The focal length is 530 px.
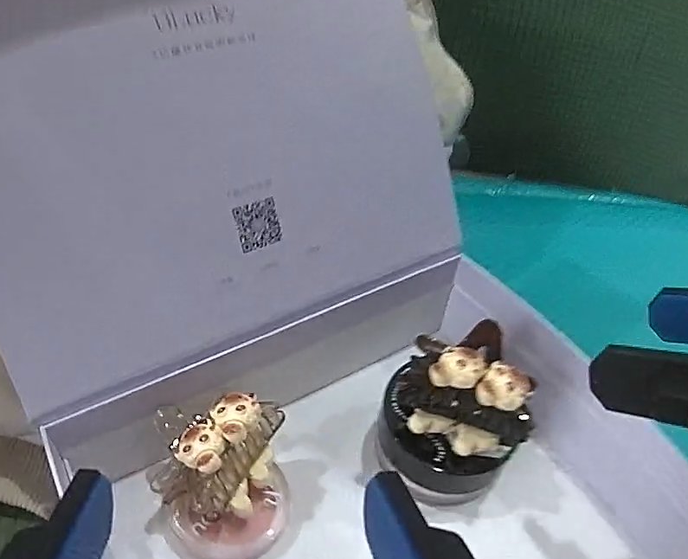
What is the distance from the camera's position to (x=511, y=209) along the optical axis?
42.9 centimetres

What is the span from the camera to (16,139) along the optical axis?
0.158 metres

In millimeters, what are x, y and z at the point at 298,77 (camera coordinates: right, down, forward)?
(-16, -86, 216)

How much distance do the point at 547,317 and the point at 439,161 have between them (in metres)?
0.139

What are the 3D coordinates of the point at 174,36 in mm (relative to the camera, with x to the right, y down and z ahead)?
(-61, -97, 186)

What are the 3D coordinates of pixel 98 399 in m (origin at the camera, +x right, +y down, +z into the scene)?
(-0.093, 0.045, 0.184)

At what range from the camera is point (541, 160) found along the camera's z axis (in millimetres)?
491

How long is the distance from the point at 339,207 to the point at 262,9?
9.3cm

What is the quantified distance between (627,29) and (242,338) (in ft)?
1.517

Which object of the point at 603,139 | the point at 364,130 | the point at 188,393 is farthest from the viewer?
the point at 603,139

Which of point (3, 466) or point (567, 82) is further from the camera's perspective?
point (567, 82)

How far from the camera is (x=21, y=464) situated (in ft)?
0.640

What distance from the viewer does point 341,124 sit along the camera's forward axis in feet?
0.751

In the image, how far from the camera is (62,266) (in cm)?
17.2

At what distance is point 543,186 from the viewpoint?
0.470 meters

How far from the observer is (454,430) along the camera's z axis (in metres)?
0.211

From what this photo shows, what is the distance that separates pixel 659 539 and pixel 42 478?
0.291 m

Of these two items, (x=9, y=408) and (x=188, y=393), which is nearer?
(x=9, y=408)

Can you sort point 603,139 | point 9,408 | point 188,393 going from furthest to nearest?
point 603,139, point 188,393, point 9,408

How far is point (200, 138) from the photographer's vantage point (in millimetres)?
195

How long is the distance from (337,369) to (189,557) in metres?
0.118

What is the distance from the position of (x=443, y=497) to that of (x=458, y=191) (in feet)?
0.929
